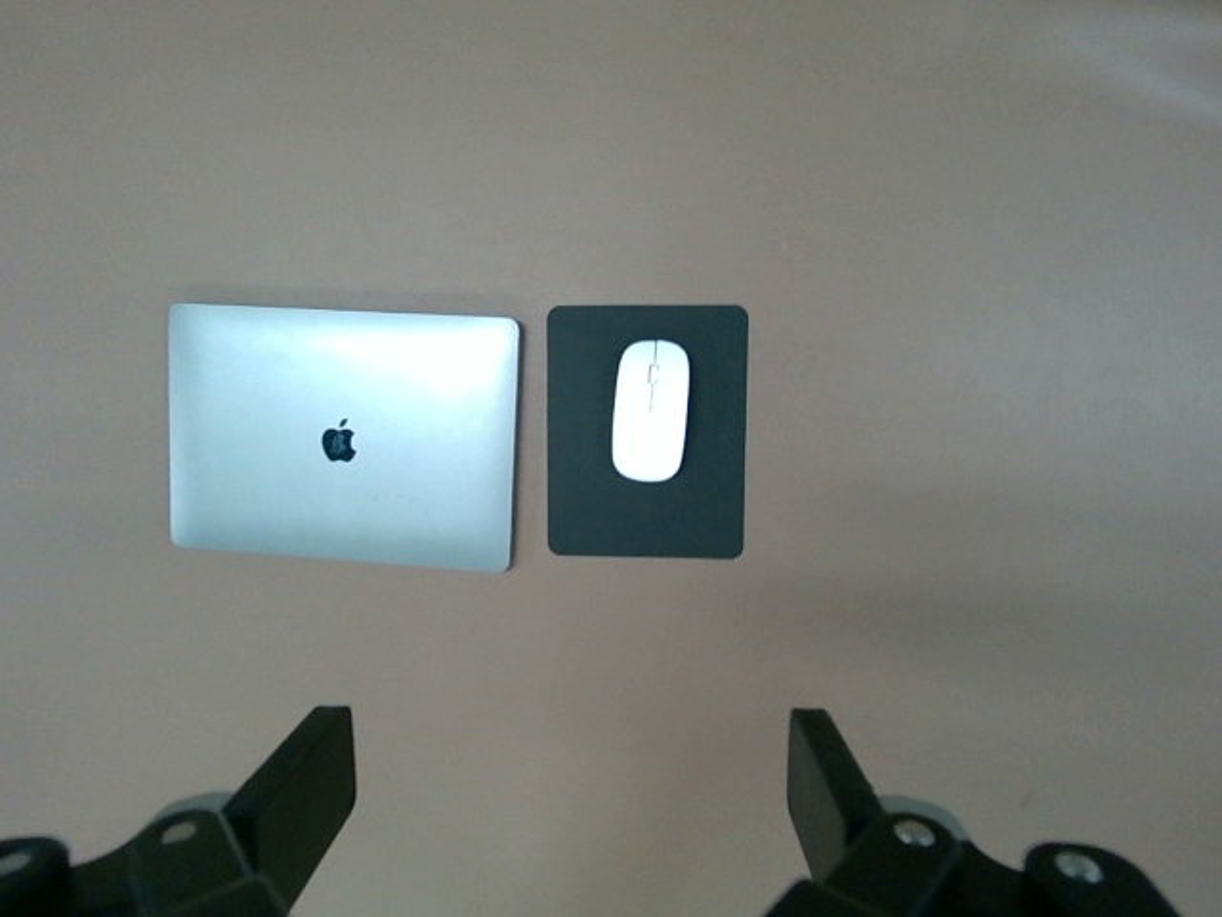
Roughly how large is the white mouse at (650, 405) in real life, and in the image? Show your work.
Real span ≈ 11.5 cm
Opposite edges: (645, 482), (656, 341)
Span in the image = √((656 - 645)² + (482 - 341)²) = 141 px
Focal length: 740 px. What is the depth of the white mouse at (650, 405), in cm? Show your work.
Depth = focal length · real span / span in the image = 740 · 11.5 / 141 = 60.4 cm
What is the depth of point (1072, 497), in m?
0.598
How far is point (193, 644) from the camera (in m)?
0.661
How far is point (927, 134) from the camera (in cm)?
57.8
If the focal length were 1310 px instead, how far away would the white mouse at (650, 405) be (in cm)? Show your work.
Depth = focal length · real span / span in the image = 1310 · 11.5 / 141 = 106.8 cm
